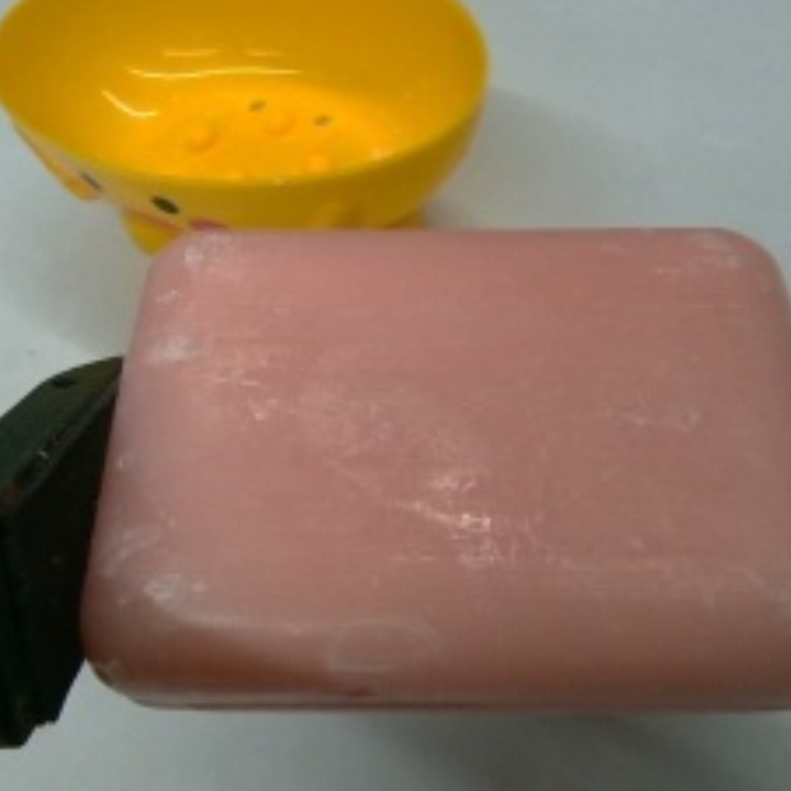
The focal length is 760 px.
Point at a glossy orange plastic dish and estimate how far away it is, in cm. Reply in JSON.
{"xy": [239, 89], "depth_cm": 20.2}
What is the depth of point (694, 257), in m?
0.082
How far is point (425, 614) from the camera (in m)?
0.064
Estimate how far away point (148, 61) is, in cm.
20.1
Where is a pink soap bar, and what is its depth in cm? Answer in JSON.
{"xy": [477, 495], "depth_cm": 6.9}
